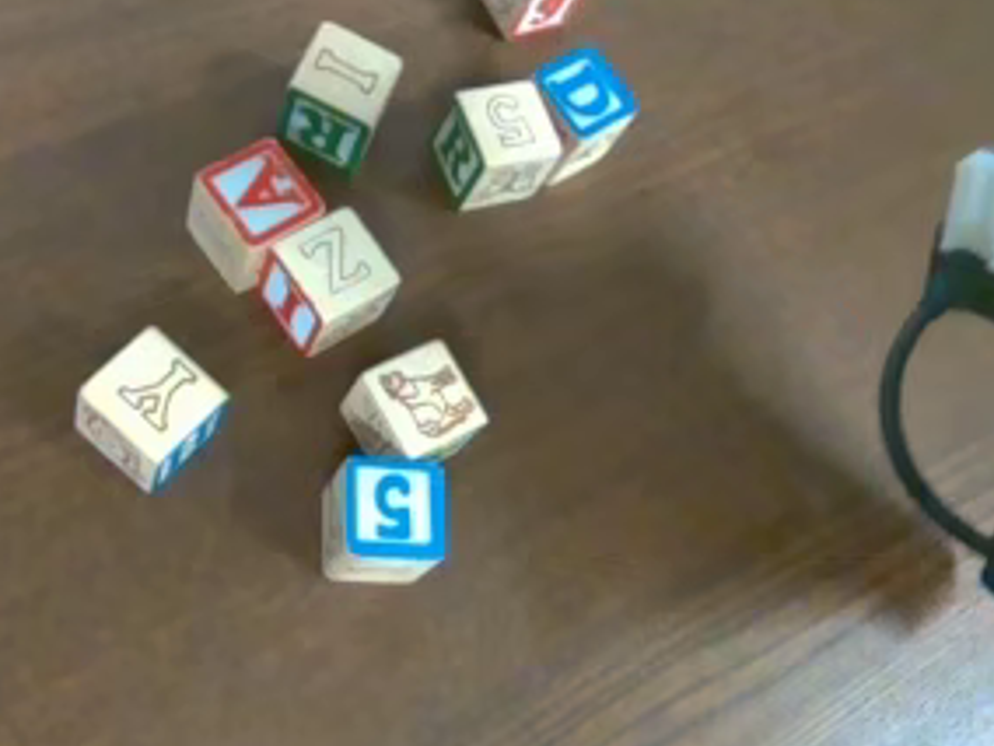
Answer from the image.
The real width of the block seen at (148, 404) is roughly 34 mm.
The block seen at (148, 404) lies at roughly 318 mm from the camera.
